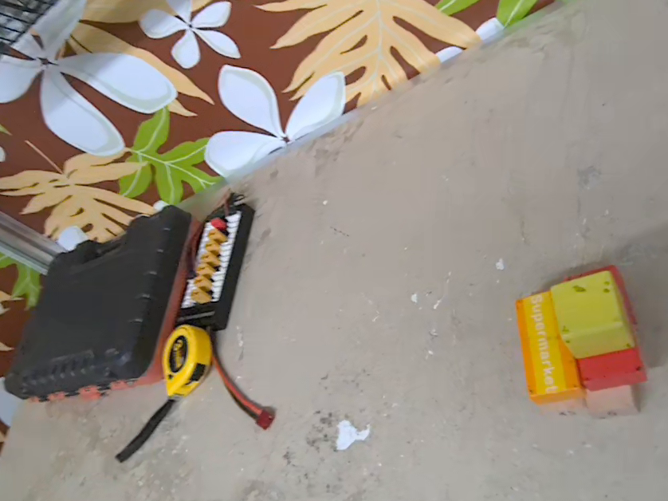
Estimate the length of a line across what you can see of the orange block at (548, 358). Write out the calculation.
Real size ≈ 5.9 cm
Edge pixels: (534, 295), (558, 401)
Size in the image = sqrt((558 - 534)^2 + (401 - 295)^2) = 109 px
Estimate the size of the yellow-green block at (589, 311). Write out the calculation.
Real size ≈ 3.7 cm
Edge pixels: (579, 278), (602, 353)
Size in the image = sqrt((602 - 579)^2 + (353 - 278)^2) = 78 px
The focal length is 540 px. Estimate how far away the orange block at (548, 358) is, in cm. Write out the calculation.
Distance = focal length * real size / size in the image = 540 * 5.9 / 109 = 29.2 cm
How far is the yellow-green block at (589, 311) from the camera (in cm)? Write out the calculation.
Distance = focal length * real size / size in the image = 540 * 3.7 / 78 = 25.6 cm
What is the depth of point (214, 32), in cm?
56.1
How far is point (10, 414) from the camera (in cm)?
78.7
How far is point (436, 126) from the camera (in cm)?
50.4
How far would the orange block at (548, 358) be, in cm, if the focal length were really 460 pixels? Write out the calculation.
Distance = focal length * real size / size in the image = 460 * 5.9 / 109 = 24.9 cm
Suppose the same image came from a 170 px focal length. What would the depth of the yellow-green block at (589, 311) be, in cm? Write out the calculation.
Distance = focal length * real size / size in the image = 170 * 3.7 / 78 = 8.1 cm
